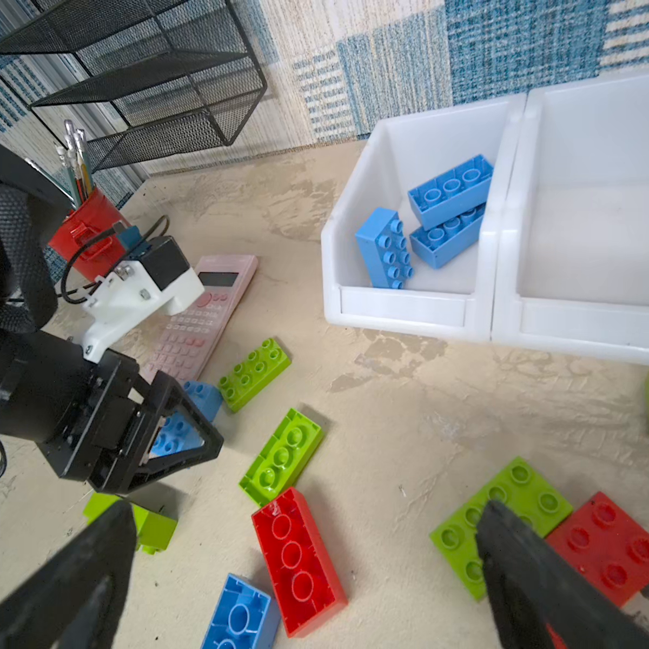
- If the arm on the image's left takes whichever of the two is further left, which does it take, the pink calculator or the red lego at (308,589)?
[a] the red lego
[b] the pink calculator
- b
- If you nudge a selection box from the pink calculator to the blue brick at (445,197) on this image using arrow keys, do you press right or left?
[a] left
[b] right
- b
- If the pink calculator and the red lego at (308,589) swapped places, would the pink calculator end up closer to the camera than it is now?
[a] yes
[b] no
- a
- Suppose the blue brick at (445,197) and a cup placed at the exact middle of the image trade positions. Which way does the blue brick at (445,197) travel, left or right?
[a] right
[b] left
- b
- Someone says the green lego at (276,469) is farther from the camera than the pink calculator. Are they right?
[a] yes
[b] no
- b
